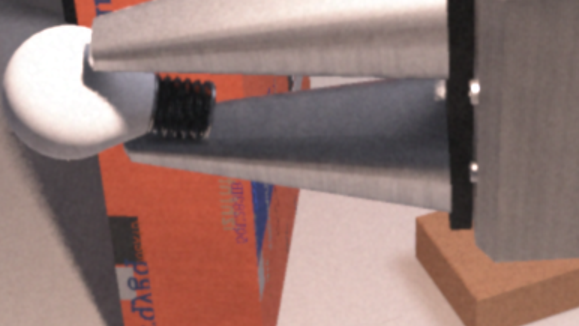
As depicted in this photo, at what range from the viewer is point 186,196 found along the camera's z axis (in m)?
0.58

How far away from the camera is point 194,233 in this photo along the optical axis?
59.0 cm

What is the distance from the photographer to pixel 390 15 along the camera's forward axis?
297mm

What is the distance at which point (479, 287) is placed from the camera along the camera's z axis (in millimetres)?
637

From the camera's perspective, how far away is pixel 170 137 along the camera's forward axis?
35.4 cm

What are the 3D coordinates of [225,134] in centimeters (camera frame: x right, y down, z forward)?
(-1.5, -0.7, 35.3)

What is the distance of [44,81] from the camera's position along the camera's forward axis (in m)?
0.33

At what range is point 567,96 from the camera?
1.002ft

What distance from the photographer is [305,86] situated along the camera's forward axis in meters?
0.75

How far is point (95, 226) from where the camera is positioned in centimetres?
72.4
